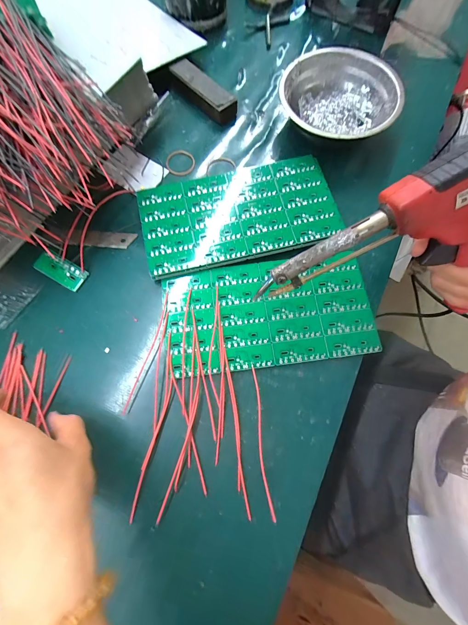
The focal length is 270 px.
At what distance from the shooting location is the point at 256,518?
0.209 metres

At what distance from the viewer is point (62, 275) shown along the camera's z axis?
0.265 meters

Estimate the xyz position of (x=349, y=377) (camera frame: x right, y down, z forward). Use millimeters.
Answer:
(103, 58, 238)

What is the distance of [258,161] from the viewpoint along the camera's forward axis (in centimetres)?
31.2

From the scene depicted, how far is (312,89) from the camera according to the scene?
1.048ft

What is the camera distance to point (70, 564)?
140mm

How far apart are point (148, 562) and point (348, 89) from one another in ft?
1.660

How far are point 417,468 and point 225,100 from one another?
0.449m

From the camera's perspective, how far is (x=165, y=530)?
0.208 metres

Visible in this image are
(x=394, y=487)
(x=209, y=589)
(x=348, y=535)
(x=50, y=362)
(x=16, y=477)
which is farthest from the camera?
(x=348, y=535)

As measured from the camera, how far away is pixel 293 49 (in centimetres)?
37.7

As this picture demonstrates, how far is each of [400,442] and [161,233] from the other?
1.151 feet

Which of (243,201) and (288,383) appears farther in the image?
(243,201)

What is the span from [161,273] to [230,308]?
0.240 ft

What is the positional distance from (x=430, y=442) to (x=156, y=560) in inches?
10.27

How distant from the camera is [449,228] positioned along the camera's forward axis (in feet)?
0.589

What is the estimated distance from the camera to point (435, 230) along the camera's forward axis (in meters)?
0.180

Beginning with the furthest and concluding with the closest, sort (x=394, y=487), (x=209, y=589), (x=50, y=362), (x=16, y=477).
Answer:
1. (x=394, y=487)
2. (x=50, y=362)
3. (x=209, y=589)
4. (x=16, y=477)

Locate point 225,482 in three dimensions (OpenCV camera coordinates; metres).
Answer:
(-0.007, 0.138, 0.217)

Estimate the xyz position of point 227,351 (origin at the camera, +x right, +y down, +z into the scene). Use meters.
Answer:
(-0.006, 0.035, 0.241)

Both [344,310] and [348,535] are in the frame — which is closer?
[344,310]

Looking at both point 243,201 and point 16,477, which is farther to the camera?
point 243,201

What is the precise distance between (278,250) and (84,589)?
266 millimetres
